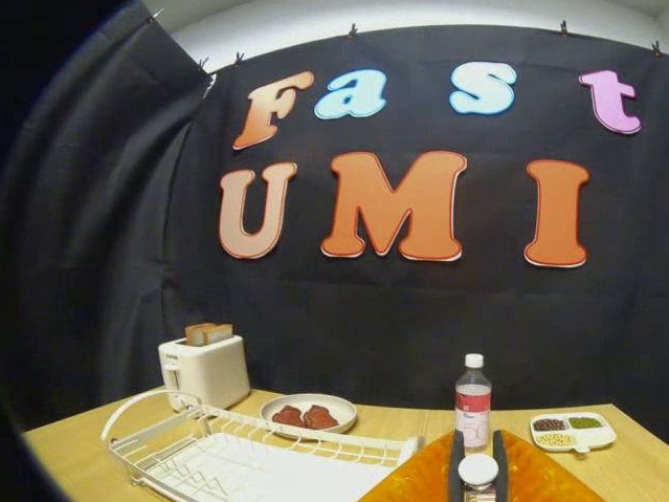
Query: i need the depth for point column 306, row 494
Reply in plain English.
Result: The range from the camera to point column 306, row 494 is 34 centimeters.
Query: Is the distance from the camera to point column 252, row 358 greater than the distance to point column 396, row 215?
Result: yes
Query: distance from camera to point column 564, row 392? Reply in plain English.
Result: The distance between the lens and point column 564, row 392 is 58 centimeters.
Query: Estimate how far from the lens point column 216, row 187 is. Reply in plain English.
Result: Looking through the camera, point column 216, row 187 is about 108 centimeters away.
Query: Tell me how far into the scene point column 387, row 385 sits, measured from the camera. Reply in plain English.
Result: From the viewpoint of this photo, point column 387, row 385 is 76 centimeters away.
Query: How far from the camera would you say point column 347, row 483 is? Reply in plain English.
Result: Looking through the camera, point column 347, row 483 is about 36 centimeters away.
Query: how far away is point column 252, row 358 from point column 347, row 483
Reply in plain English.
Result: Point column 347, row 483 and point column 252, row 358 sit about 62 centimeters from each other.
